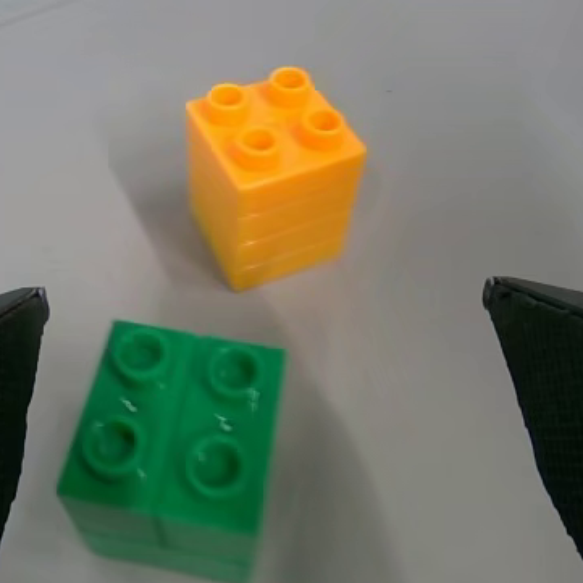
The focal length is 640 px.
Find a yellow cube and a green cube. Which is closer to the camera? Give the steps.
Yellow cube: pixel (272, 175), depth ≈ 13.3 cm
Green cube: pixel (175, 448), depth ≈ 10.3 cm
Comparison: 10.3 < 13.3
Answer: green cube
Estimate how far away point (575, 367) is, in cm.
7.7
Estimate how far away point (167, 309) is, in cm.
15.7
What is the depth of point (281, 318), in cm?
15.7
